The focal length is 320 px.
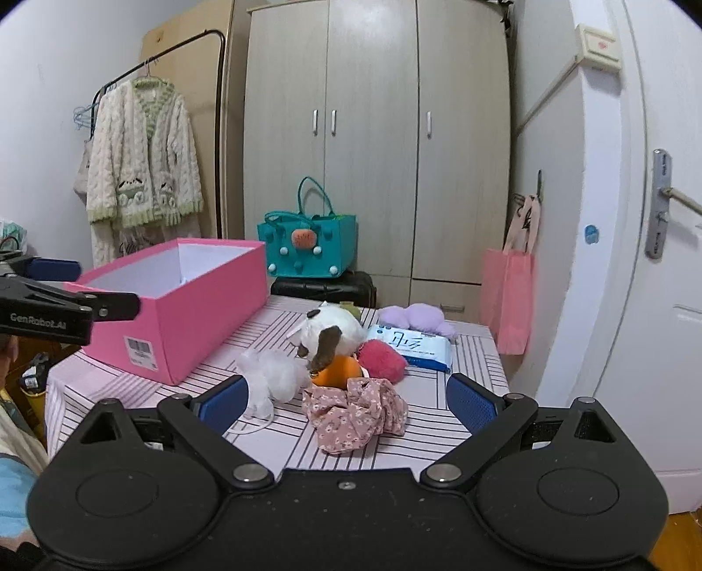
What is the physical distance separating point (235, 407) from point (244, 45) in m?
1.619

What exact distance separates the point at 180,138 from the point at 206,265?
989mm

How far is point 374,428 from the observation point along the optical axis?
0.241m

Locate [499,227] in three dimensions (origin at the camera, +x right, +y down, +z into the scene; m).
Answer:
(0.576, -0.289, 1.109)

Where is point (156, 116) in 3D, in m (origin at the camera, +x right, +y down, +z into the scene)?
(-0.797, -0.793, 1.039)

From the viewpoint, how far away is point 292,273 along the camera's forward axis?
113.1 cm

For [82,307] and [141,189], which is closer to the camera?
[82,307]

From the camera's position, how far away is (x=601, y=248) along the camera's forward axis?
1.563ft

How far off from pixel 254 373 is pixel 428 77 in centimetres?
117.5

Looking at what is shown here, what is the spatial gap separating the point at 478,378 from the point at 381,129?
1.005 m

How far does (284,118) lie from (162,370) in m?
1.125

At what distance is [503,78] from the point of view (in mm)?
896

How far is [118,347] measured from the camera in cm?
32.7

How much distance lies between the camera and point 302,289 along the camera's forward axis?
1.102 meters

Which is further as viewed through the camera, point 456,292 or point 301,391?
point 456,292

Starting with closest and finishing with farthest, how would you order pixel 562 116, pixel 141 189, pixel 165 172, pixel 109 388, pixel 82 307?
pixel 82 307 → pixel 109 388 → pixel 562 116 → pixel 141 189 → pixel 165 172

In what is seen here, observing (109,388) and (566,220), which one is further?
(566,220)

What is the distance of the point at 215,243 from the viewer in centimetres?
56.1

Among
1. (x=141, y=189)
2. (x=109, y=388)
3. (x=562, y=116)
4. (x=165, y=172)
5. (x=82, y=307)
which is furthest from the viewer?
(x=165, y=172)

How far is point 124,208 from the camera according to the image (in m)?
1.021

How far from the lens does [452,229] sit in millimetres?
1150

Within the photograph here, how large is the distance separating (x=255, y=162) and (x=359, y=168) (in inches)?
16.70

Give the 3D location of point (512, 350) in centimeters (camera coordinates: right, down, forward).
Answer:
(43.0, 11.8, 76.1)
